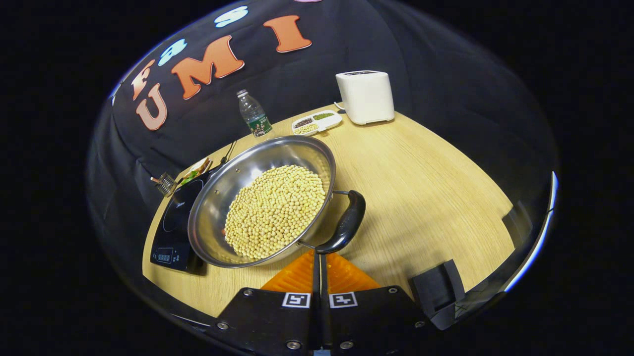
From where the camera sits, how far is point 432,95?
51.9 cm

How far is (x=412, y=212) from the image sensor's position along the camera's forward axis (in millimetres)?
177

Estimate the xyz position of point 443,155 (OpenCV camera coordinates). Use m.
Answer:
(0.239, -0.050, 0.229)

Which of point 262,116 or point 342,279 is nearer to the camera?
point 342,279

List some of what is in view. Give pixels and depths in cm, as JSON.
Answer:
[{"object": "light wood table", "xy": [426, 178], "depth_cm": 20.8}]

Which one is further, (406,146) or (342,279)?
(406,146)

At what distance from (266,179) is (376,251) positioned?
231mm

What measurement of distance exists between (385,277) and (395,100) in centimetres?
80.8

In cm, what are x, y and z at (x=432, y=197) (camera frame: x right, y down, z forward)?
(16.3, 3.0, 17.9)

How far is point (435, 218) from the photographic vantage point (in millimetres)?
156

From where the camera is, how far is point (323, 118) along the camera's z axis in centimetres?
47.4

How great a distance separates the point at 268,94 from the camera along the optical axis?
62.2 centimetres

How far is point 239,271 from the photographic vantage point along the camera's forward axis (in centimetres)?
17.2

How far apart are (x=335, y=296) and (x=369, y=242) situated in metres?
0.121

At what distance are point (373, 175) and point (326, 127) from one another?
0.801 feet

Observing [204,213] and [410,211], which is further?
[204,213]

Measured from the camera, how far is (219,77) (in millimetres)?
478

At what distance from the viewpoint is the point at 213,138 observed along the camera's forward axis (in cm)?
69.4
